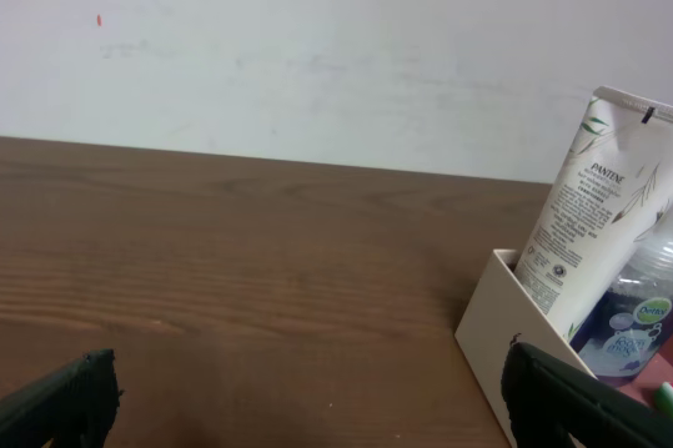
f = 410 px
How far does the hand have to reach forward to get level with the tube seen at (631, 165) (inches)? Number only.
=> 5.4
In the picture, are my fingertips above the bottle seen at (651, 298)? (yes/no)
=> No.
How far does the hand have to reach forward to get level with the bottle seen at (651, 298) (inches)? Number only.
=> 5.7
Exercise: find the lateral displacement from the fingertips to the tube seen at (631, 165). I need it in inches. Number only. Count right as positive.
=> +7.0
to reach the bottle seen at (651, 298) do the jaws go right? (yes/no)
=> Yes.
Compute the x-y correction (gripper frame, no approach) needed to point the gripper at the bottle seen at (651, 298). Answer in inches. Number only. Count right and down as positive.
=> [+9.1, +3.5]
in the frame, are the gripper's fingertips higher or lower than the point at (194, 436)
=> Higher.
